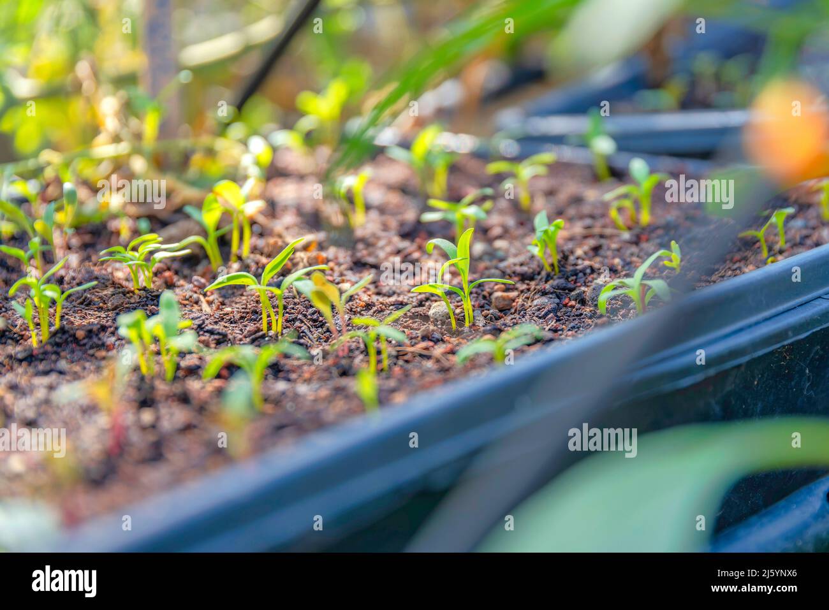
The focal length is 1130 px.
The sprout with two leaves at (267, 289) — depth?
approximately 35.2 centimeters
